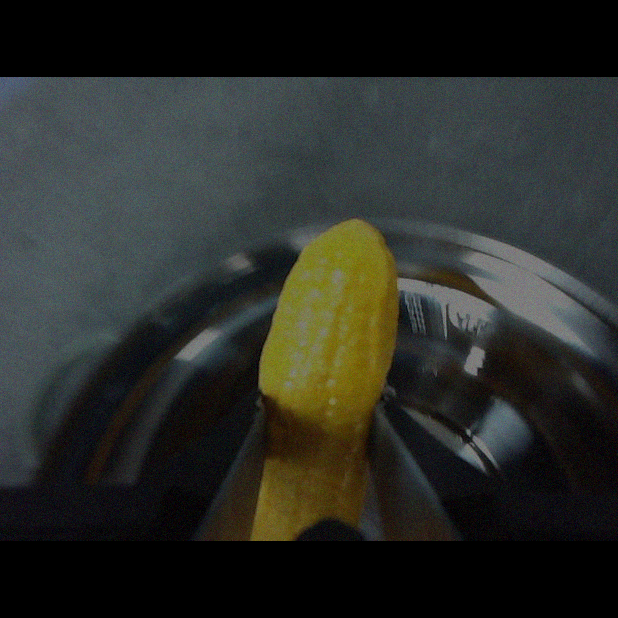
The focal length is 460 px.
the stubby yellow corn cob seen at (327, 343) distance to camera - 11.3 centimetres.
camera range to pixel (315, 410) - 11.5 centimetres.
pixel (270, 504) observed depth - 12.1 centimetres.
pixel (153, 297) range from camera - 37.6 centimetres.
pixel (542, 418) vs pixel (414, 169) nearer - Pixel (542, 418).
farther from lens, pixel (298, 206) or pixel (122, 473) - Pixel (298, 206).
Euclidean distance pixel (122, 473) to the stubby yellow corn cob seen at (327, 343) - 14.0 centimetres.
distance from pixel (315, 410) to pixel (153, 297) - 29.1 centimetres.
